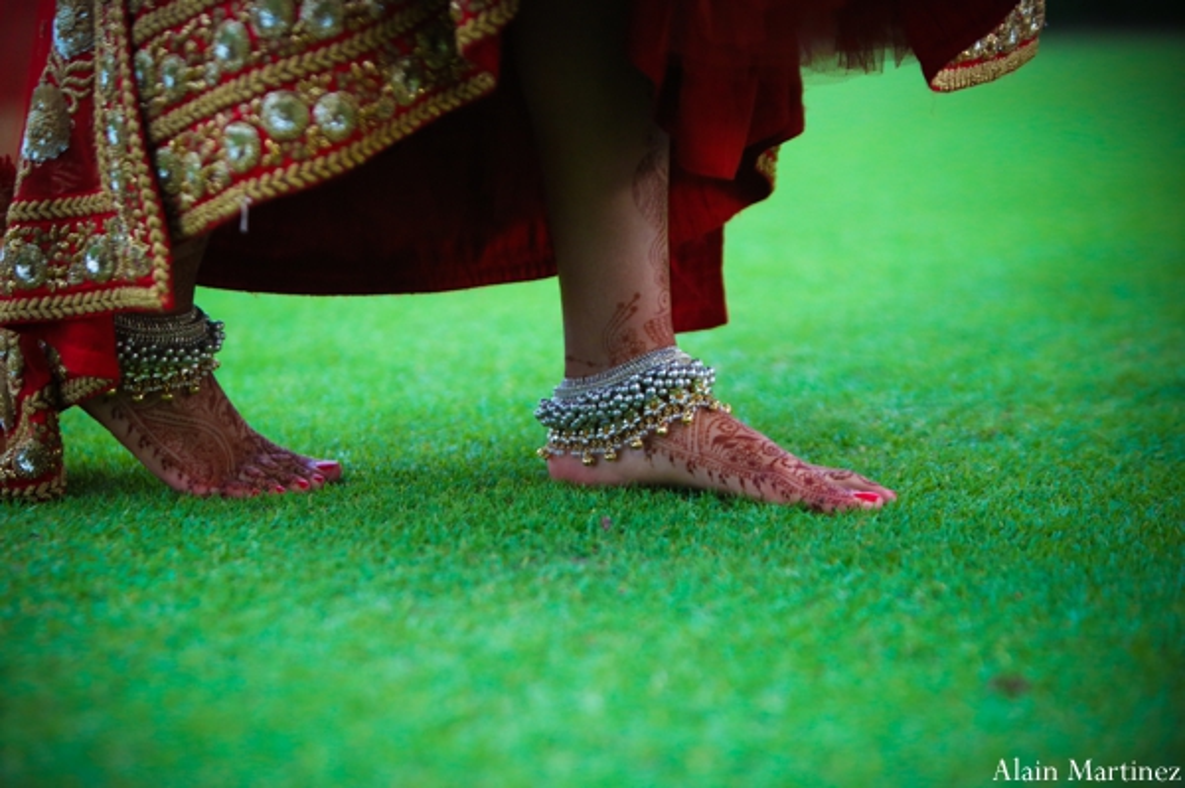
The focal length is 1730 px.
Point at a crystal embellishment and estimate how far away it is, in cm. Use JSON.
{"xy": [46, 125], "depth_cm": 117.2}
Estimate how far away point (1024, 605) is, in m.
1.009
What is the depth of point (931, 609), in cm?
100.5
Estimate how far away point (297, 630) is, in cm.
98.2
